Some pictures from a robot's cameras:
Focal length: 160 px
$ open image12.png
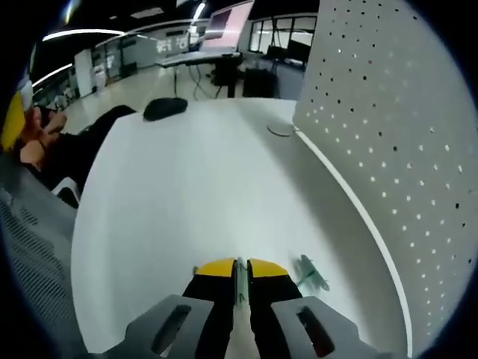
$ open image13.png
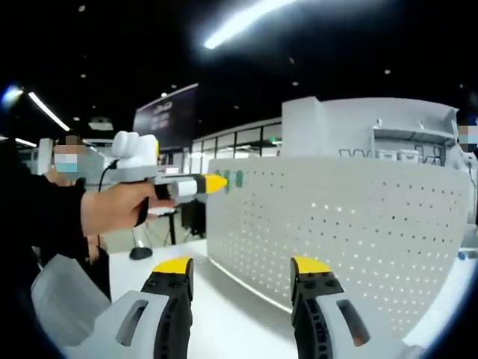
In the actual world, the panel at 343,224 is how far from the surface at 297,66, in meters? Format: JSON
{"estimate_m": 2.453}
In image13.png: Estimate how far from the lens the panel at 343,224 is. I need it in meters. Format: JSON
{"estimate_m": 0.224}
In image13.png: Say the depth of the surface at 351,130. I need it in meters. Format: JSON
{"estimate_m": 2.023}
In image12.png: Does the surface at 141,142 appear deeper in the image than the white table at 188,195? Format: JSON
{"estimate": true}
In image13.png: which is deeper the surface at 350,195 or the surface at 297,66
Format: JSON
{"estimate": "surface at 297,66"}
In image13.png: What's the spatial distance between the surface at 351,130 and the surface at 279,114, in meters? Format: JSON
{"estimate_m": 1.780}
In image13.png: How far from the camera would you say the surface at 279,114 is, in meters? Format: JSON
{"estimate_m": 3.342}
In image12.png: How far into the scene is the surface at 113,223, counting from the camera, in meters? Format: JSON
{"estimate_m": 0.129}
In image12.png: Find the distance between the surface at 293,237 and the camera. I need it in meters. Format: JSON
{"estimate_m": 0.147}
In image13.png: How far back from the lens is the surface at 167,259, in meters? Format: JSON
{"estimate_m": 0.503}
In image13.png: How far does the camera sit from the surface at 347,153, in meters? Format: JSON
{"estimate_m": 2.122}
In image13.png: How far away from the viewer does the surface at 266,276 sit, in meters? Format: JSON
{"estimate_m": 0.346}
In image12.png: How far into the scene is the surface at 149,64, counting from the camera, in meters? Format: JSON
{"estimate_m": 3.094}
